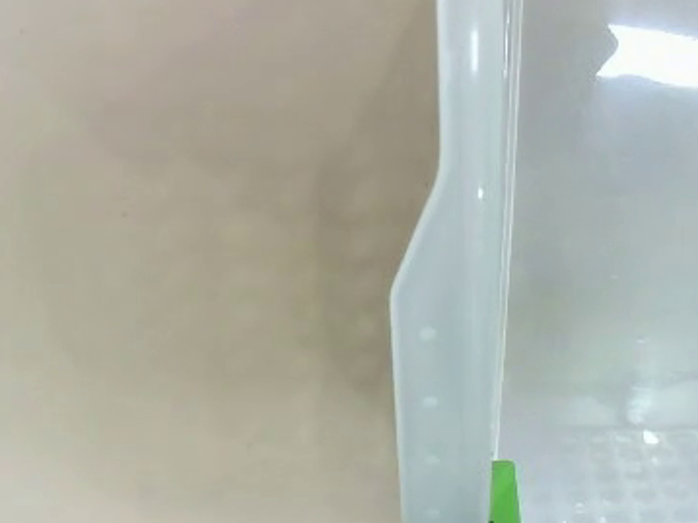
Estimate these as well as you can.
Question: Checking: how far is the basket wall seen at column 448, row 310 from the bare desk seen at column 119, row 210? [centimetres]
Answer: Approx. 11.1 cm.

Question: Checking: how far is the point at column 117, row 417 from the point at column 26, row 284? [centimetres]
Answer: Approx. 4.8 cm.

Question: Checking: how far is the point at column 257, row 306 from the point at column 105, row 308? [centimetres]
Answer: Approx. 4.3 cm.

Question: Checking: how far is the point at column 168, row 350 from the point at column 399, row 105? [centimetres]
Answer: Approx. 9.1 cm.

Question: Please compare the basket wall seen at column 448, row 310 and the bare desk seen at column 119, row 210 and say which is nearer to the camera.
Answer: The basket wall.

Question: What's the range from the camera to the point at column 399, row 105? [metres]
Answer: Approx. 0.147 m.

